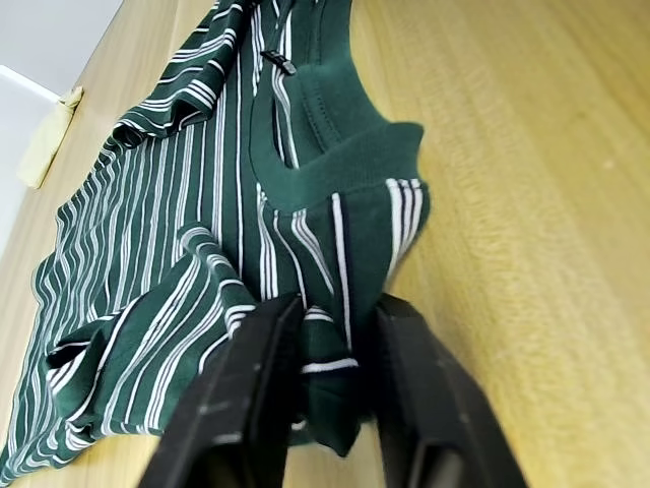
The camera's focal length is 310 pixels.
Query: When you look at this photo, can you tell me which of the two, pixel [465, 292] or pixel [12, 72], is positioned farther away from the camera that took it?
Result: Pixel [12, 72].
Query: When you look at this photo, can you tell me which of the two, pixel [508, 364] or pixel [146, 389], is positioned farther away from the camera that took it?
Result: Pixel [146, 389].
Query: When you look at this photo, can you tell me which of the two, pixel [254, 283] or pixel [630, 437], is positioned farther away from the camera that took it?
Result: Pixel [254, 283].
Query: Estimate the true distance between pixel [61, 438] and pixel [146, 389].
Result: 4.4 inches.
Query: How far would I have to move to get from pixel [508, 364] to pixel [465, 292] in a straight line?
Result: 0.9 inches.
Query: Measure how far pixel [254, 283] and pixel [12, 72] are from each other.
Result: 40.6 inches.
